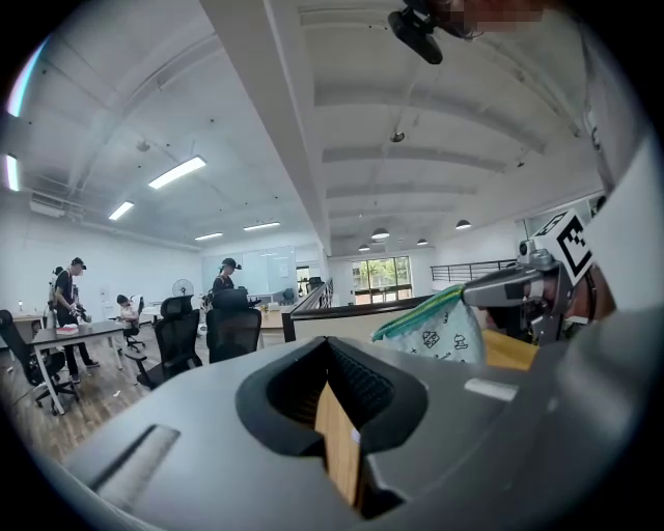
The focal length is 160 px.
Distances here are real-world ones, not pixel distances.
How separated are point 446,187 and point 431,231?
263.1cm

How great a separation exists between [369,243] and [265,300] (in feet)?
15.800

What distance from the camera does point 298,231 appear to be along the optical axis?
5.845 m

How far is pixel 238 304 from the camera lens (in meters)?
1.135

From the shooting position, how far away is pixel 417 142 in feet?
8.809

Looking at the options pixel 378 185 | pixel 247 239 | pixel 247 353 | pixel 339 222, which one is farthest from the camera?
pixel 339 222

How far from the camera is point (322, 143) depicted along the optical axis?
2776 millimetres

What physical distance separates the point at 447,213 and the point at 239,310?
7704mm

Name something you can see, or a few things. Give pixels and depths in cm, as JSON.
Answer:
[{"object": "pouch", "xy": [447, 323], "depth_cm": 17.0}]

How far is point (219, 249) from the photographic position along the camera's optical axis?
5.572 meters

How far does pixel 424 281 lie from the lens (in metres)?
6.383

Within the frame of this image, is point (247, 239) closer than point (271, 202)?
No

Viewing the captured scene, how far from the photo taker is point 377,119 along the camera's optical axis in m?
2.199

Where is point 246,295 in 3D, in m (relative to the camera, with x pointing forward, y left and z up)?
(1.161, 0.658, -0.265)

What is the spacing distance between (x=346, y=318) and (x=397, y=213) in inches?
235.94

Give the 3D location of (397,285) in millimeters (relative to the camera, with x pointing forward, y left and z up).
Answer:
(6476, -3062, -1032)

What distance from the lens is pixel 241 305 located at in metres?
1.135

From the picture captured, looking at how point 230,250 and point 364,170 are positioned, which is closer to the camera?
point 364,170
